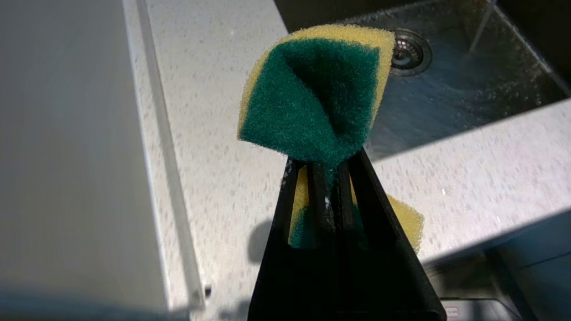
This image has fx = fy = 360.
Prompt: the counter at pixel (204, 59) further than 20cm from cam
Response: Yes.

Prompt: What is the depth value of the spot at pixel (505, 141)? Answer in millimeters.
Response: 348mm.

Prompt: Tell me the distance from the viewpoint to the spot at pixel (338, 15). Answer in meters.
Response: 0.696m.

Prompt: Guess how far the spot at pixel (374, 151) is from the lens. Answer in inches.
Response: 23.9in.

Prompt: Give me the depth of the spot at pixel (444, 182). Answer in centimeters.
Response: 33.0cm.

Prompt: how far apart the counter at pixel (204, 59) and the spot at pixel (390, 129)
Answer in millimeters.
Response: 361mm.

